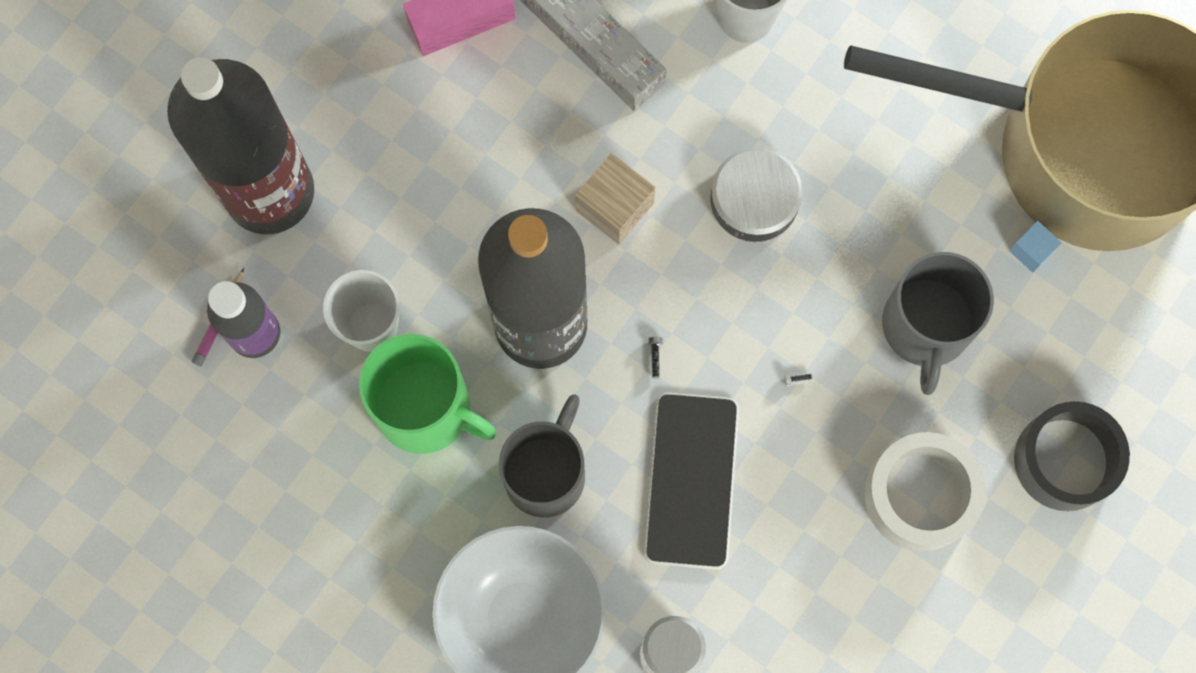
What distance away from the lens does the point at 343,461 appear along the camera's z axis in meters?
1.731

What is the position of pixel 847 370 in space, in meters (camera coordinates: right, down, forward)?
(0.234, 0.032, 1.748)

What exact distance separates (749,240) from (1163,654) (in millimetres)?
534

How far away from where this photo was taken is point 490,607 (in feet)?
5.567

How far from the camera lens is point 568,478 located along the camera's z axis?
5.651 feet

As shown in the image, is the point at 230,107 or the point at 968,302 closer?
the point at 230,107

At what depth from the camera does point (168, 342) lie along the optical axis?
5.760 ft

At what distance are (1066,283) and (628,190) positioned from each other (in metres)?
0.425

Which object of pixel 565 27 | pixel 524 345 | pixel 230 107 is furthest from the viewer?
pixel 565 27

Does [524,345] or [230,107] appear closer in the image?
[230,107]

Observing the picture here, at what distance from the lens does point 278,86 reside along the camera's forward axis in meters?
1.811

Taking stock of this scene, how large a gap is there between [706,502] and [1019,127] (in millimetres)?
447

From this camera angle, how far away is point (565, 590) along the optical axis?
169.4 cm

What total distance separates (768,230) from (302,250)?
1.446 ft

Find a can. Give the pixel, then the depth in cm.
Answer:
[756,195], 174.9 cm

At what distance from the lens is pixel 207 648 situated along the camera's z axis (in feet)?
5.557

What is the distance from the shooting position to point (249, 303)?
164.6 cm

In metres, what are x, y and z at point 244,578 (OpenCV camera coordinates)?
(-0.323, 0.221, 1.707)
